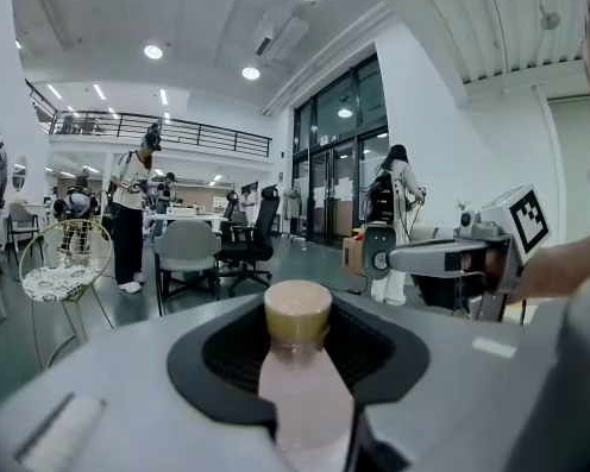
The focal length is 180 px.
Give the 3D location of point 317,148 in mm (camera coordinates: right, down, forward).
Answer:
(607, -2413, 4524)

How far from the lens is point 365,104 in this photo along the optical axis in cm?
330.8

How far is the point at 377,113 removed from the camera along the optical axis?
3093mm

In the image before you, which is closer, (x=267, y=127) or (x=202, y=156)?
(x=202, y=156)

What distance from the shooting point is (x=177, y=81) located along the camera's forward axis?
12.253 ft

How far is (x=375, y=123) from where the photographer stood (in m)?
3.05

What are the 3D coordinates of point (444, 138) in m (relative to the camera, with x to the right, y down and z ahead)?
(2.054, -1.262, 1.782)

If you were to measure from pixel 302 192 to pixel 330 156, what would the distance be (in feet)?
4.60

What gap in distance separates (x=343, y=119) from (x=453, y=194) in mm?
3290

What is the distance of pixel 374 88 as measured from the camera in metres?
3.04

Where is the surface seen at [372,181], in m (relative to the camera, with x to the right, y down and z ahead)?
(1.624, -1.108, 3.416)

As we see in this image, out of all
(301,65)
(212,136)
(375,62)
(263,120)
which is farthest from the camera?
(263,120)

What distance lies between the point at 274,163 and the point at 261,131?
4.304 feet

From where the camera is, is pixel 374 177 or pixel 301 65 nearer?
pixel 374 177

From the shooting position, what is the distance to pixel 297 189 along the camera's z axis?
5.07 metres

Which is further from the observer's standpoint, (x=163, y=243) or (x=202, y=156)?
(x=202, y=156)

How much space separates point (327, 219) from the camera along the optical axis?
14.629 ft

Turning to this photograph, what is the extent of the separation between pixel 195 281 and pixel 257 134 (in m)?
5.41

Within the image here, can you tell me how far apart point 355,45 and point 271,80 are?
300.2cm

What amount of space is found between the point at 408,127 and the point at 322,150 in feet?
8.46

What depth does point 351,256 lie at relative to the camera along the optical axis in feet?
8.65

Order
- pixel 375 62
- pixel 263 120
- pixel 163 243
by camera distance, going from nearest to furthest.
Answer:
pixel 163 243
pixel 375 62
pixel 263 120

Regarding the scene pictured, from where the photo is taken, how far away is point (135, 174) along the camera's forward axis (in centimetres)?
126.0
